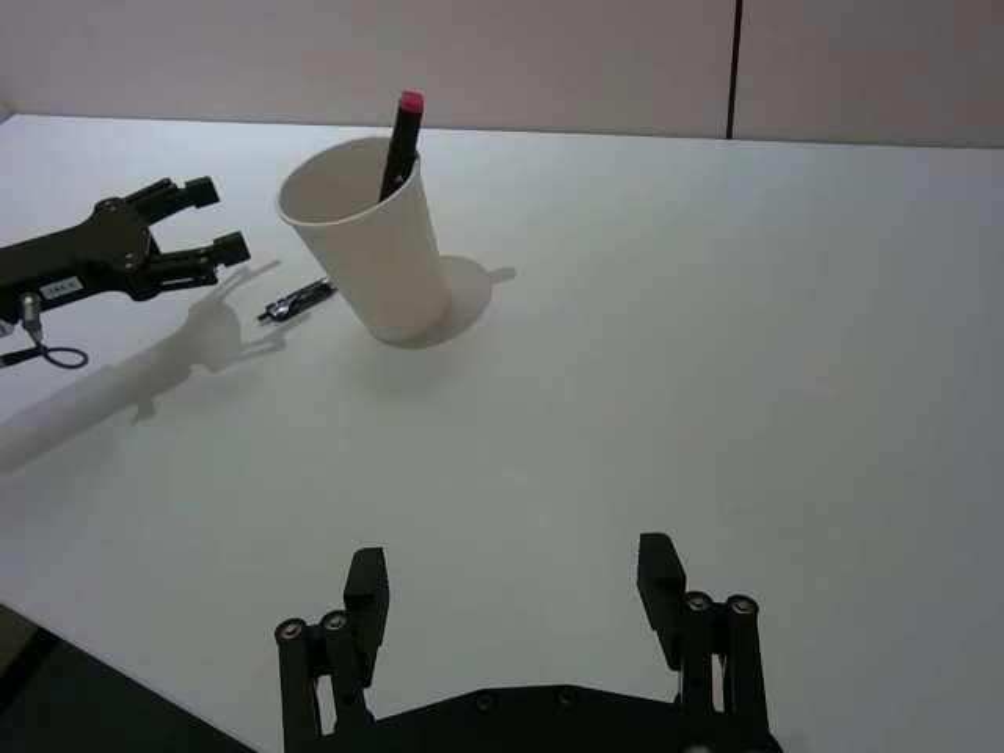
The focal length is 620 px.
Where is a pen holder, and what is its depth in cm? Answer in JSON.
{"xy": [374, 247], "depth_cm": 35.2}
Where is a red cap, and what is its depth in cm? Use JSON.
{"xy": [413, 102], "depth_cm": 33.9}
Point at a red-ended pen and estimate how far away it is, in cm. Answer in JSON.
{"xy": [402, 152], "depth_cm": 35.5}
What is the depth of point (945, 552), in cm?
27.9
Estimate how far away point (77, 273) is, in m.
0.39
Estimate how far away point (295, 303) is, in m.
0.47
